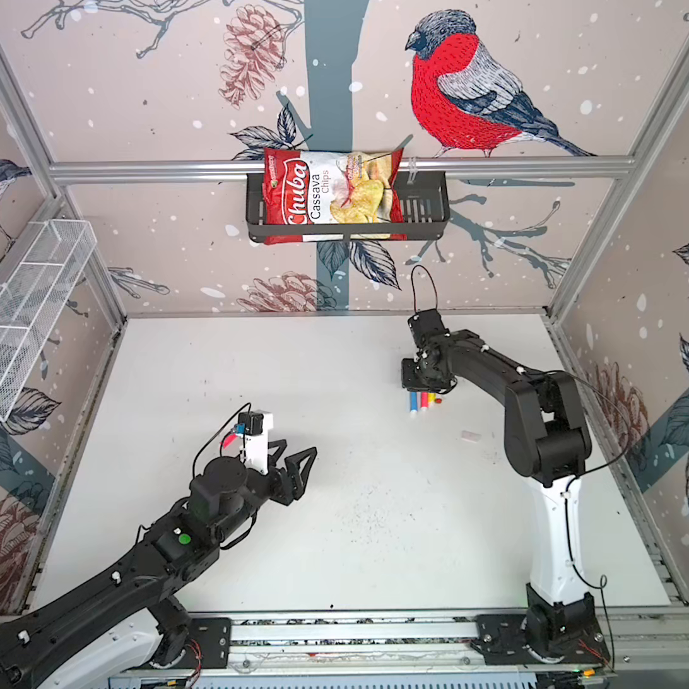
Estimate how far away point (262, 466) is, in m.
0.689
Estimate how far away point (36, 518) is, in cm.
92.6
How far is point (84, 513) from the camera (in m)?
0.894
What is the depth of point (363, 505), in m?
0.904
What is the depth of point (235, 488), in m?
0.582
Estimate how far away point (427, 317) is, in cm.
88.6
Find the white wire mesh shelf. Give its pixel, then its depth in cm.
(30, 291), 84.7 cm
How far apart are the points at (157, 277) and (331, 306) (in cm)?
46.6
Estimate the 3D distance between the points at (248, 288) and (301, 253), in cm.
18.2
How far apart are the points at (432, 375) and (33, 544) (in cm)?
85.1
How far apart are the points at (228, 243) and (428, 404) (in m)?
0.609
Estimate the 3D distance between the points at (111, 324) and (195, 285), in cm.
27.1
